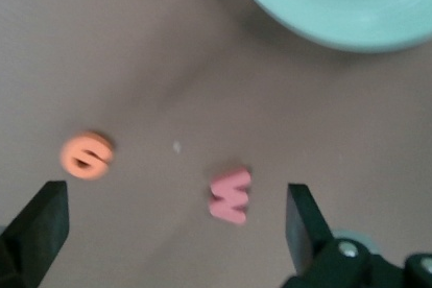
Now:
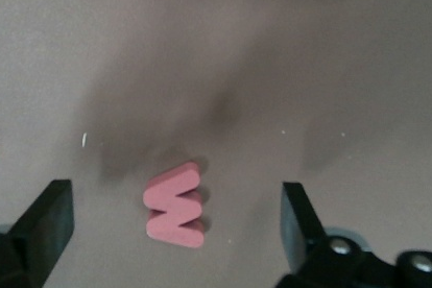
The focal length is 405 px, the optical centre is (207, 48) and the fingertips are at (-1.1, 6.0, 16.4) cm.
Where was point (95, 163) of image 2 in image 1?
[183, 163]
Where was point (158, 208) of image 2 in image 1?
[220, 196]
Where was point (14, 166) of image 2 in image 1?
[128, 161]
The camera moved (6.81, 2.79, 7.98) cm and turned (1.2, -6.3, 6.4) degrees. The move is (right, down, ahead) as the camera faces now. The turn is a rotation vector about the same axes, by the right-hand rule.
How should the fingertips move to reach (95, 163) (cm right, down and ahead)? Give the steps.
Same point in image 1: (183, 163)
Lens distortion: small
Without the rotation = (183, 163) rotated by (-1.2, 6.3, -6.4) degrees = (241, 172)
Parallax in x = 241 − 95 = 146 px
Pixels from centre = 241 − 207 = 34 px
Depth = (focal length × move right − pixels from centre × move ahead) / parallax = (405 × 6.81 − 34 × 7.98) / 146 = (2758.05 − 271.32) / 146 = 2486.73 / 146 = 17.0 cm
Right of the camera = (x − centre x) × depth / focal length = (95 − 207) × 17.0 / 405 = -4.7 cm
Down from the camera = (y − centre y) × depth / focal length = (163 − 48) × 17.0 / 405 = 4.8 cm
Offset = (right, down, depth) − fingertips = (-4.7, 4.8, 17.0) − (-1.1, 6.0, 16.4) = (-3.6, -1.2, 0.6) cm
If I closed now, would that point be between the fingertips? maybe
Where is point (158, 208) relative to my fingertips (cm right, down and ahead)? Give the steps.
Same point in image 1: (220, 196)
Lens distortion: small
Without the rotation = (220, 196) rotated by (-1.2, 6.3, -6.4) degrees = (282, 203)
Parallax in x = 282 − 158 = 124 px
Pixels from centre = 282 − 207 = 75 px
Depth = (focal length × move right − pixels from centre × move ahead) / parallax = (405 × 6.81 − 75 × 7.98) / 124 = (2758.05 − 598.5) / 124 = 2159.55 / 124 = 17.4 cm
Right of the camera = (x − centre x) × depth / focal length = (158 − 207) × 17.4 / 405 = -2.1 cm
Down from the camera = (y − centre y) × depth / focal length = (208 − 48) × 17.4 / 405 = 6.9 cm
Offset = (right, down, depth) − fingertips = (-2.1, 6.9, 17.4) − (-1.1, 6.0, 16.4) = (-1.0, 0.9, 1.0) cm
If I closed now, would that point be between the fingertips? maybe
